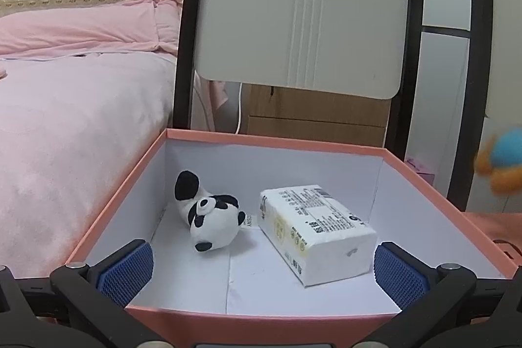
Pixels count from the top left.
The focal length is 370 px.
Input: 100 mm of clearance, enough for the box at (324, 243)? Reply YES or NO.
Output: YES
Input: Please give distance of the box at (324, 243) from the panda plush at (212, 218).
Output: About 117 mm, straight-line.
